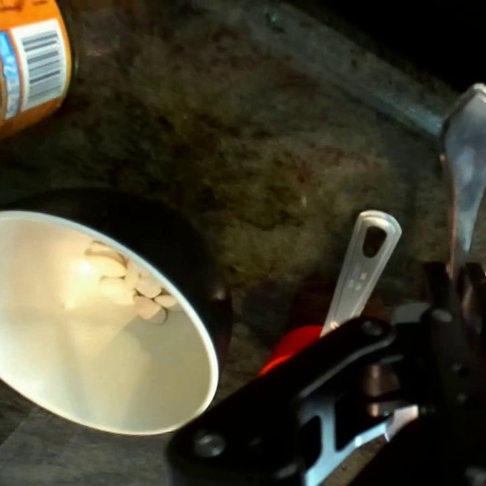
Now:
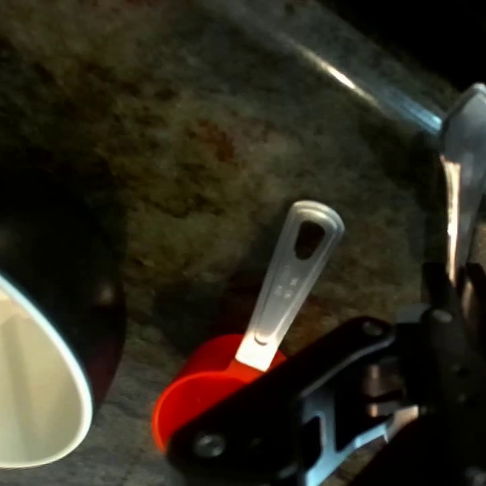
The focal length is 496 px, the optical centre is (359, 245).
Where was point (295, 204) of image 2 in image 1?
[361, 214]
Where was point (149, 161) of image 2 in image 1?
[245, 186]
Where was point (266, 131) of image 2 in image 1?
[338, 157]
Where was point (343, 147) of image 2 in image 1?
[399, 165]
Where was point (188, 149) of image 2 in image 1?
[275, 175]
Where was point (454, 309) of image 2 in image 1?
on the gripper
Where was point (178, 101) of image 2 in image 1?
[269, 139]
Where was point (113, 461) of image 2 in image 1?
hidden
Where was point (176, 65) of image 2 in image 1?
[268, 112]
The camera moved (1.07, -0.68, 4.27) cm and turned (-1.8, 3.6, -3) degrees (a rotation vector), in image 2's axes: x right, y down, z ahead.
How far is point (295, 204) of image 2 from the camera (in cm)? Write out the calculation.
In image 1: (361, 214)
Lens distortion: small
Without the rotation = (361, 214) rotated by (1.8, -3.6, 3) degrees = (332, 198)
Parallax in x = 332 - 295 = 37 px
Pixels from centre = 332 - 359 = -27 px
Depth = (focal length * move right - pixels from centre * move ahead) / parallax = (496 * 1.07 - (-27) * 4.27) / 37 = (530.72 - (-115.29)) / 37 = 646.01 / 37 = 17.5 cm
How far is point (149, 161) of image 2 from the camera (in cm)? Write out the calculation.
In image 1: (245, 186)
Lens distortion: small
Without the rotation = (245, 186) rotated by (1.8, -3.6, 3) degrees = (215, 162)
Parallax in x = 215 - 149 = 66 px
Pixels from centre = 215 - 359 = -144 px
Depth = (focal length * move right - pixels from centre * move ahead) / parallax = (496 * 1.07 - (-144) * 4.27) / 66 = (530.72 - (-614.88)) / 66 = 1145.6 / 66 = 17.4 cm
